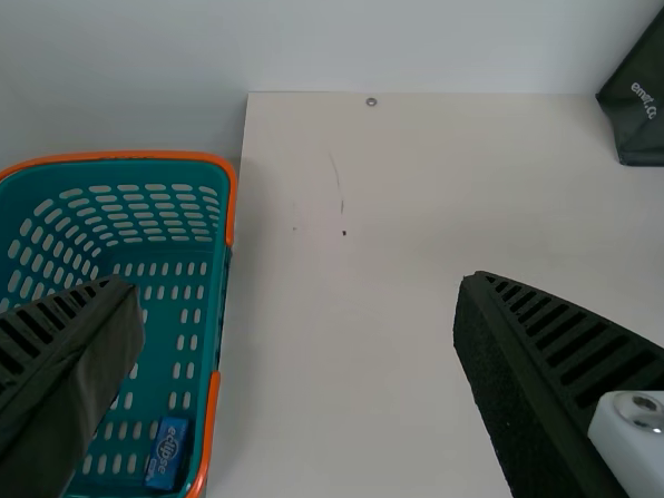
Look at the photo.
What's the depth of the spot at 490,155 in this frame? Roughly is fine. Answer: ~0.55 m
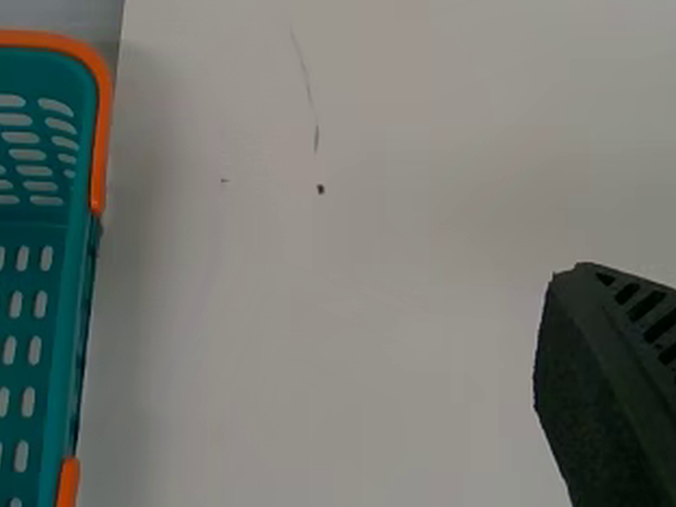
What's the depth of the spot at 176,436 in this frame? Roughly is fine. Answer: ~0.44 m
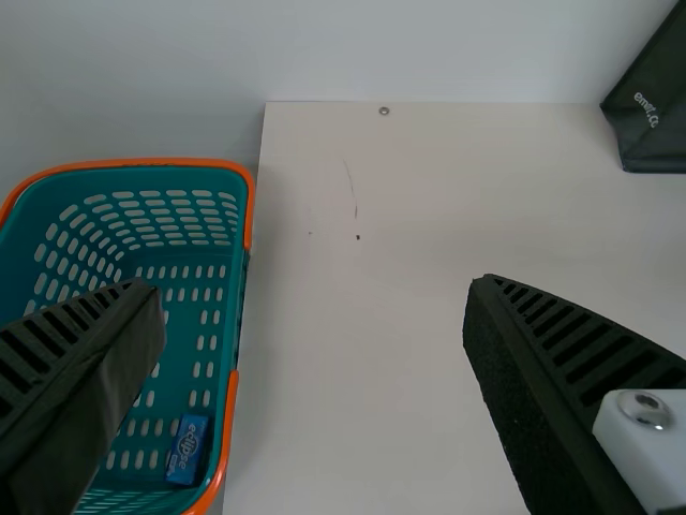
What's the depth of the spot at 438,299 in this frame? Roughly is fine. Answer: ~0.46 m
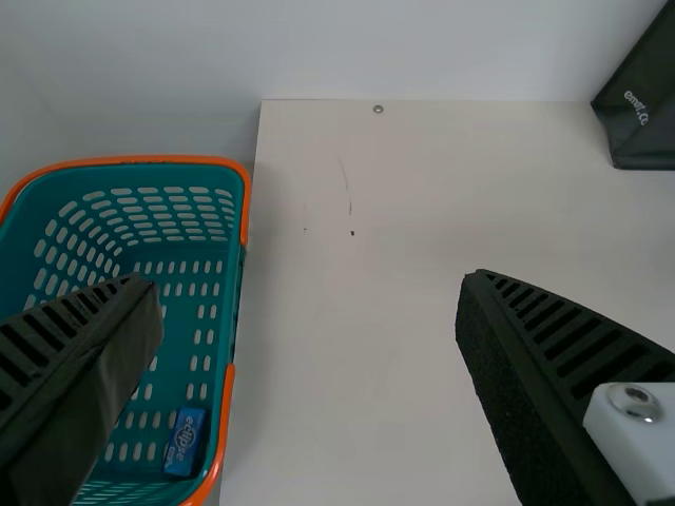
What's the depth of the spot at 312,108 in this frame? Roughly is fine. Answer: ~0.60 m
